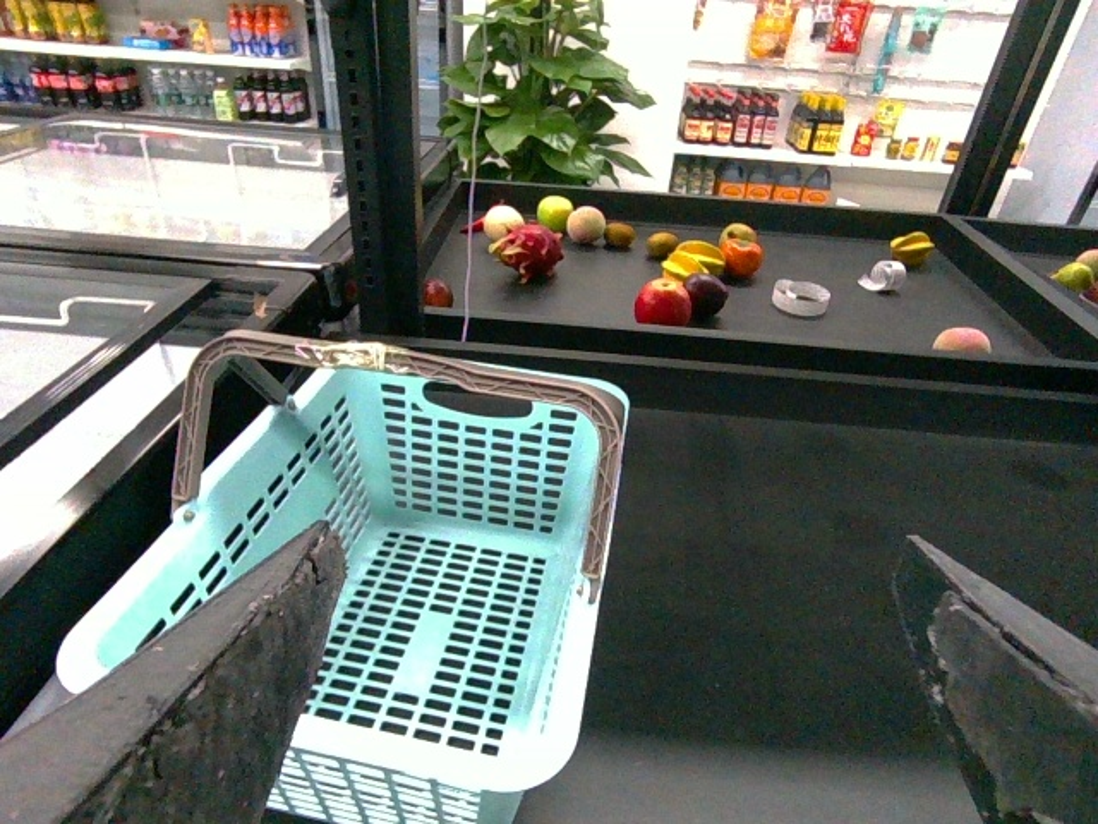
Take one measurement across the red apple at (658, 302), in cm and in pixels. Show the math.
True size ≈ 9.3 cm
Edge pixels: (635, 302), (690, 302)
Size in the image = 690 − 635 = 55 px
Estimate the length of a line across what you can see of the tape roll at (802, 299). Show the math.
True size ≈ 10.4 cm
Edge pixels: (772, 296), (829, 301)
Size in the image = √((829 − 772)² + (301 − 296)²) = 57 px
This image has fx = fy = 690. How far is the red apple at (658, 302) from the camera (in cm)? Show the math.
Depth = focal length × true size / size in the image = 690 × 9.3 / 55 = 116.7 cm
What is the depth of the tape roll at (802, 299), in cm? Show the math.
Depth = focal length × true size / size in the image = 690 × 10.4 / 57 = 125.9 cm
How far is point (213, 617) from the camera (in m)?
0.077
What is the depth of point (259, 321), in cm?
78.6
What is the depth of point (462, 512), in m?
0.733
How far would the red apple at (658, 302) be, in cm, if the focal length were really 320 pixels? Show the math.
Depth = focal length × true size / size in the image = 320 × 9.3 / 55 = 54.1 cm
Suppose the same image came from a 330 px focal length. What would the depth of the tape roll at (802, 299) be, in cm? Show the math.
Depth = focal length × true size / size in the image = 330 × 10.4 / 57 = 60.2 cm
